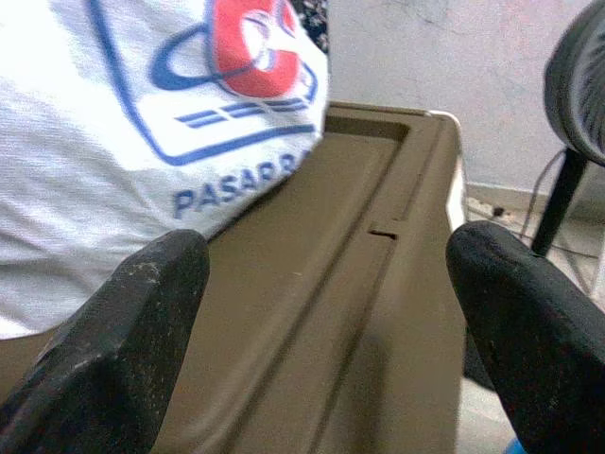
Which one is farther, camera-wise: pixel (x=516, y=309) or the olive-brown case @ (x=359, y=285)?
the olive-brown case @ (x=359, y=285)
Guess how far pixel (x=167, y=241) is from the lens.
8.4 cm
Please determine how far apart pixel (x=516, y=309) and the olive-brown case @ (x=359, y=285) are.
11.8 cm
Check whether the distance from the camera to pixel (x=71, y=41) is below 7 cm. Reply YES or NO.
NO
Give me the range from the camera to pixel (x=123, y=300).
6.3 cm
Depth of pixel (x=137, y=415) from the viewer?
6.3 cm
